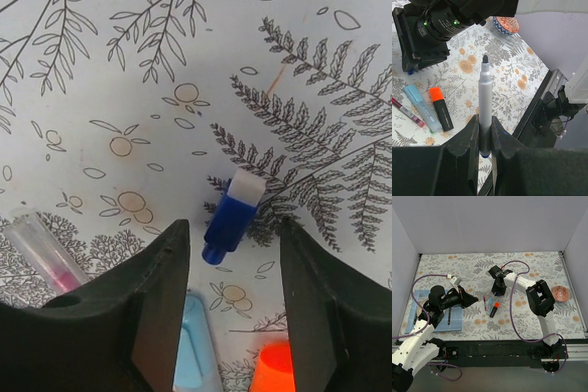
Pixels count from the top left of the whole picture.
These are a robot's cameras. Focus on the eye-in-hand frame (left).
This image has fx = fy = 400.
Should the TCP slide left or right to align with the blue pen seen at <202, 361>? left
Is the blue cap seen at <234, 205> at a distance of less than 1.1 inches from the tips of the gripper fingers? yes
